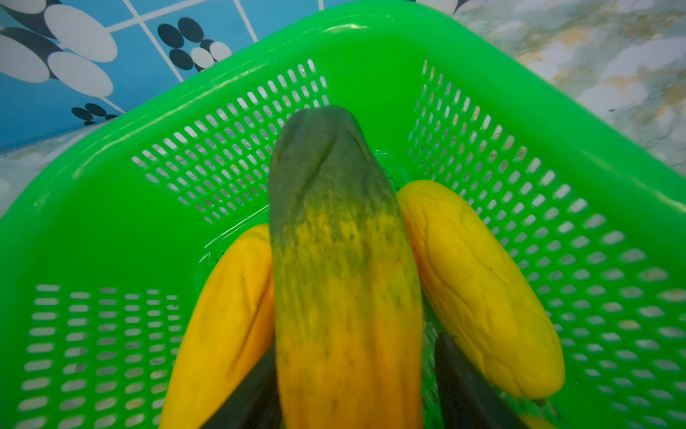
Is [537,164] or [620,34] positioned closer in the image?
[537,164]

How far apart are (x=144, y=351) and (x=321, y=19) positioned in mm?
217

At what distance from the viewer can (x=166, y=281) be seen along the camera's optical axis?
17.6cm

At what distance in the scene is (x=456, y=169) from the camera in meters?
0.154

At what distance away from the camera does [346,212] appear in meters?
0.069

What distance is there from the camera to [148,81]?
31.7 cm

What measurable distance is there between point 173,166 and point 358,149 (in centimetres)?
15.2

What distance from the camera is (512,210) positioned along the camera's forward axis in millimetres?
127

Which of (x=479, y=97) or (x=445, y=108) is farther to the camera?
(x=445, y=108)

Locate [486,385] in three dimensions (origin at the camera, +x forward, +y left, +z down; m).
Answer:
(0.063, -0.033, 0.044)

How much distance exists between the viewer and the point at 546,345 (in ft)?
0.349

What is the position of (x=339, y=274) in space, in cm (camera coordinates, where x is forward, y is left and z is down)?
(6.3, 0.6, 1.6)

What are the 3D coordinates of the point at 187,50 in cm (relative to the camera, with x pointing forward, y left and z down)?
(29.5, 21.6, -18.3)

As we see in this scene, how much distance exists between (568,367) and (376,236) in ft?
0.478

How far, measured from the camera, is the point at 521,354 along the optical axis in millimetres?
105

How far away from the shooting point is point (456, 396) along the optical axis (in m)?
0.071

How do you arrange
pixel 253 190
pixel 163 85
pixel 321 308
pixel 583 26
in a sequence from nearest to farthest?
pixel 321 308 → pixel 253 190 → pixel 583 26 → pixel 163 85

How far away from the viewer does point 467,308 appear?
11.8cm

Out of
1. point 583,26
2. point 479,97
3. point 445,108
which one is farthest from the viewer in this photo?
point 583,26

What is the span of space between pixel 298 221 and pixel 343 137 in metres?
0.034

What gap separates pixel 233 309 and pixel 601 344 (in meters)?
0.181

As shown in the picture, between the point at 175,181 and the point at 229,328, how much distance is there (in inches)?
4.16

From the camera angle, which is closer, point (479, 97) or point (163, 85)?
point (479, 97)
